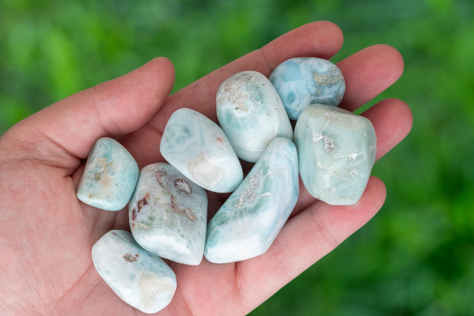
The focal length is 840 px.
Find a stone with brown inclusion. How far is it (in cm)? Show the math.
Pixel: (168, 214)
Edge pixels: (151, 164), (188, 264)
Span in the image = sqrt((188 - 151)**2 + (264 - 164)**2) = 107 px
True span ~ 3.3 cm
Distance = focal length * true span / span in the image = 840 * 3.3 / 107 = 25.9 cm
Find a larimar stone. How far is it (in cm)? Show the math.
Pixel: (256, 207)
Edge pixels: (219, 262), (295, 147)
Span in the image = sqrt((295 - 219)**2 + (262 - 147)**2) = 138 px
True span ~ 4.3 cm
Distance = focal length * true span / span in the image = 840 * 4.3 / 138 = 26.2 cm
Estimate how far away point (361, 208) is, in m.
0.26
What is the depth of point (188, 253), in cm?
25.7
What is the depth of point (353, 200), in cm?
25.8
